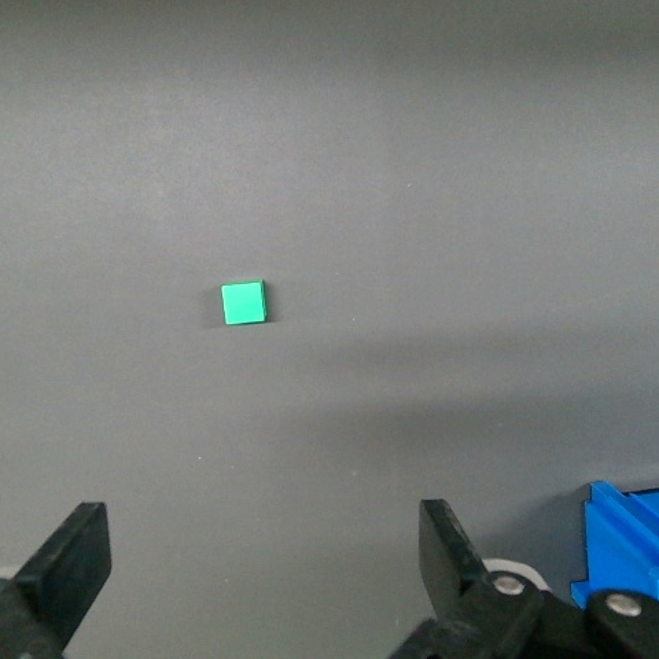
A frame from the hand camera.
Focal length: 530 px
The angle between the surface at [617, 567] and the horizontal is 88 deg.
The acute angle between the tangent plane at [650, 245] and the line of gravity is 90 deg.
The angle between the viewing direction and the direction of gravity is 10 deg.
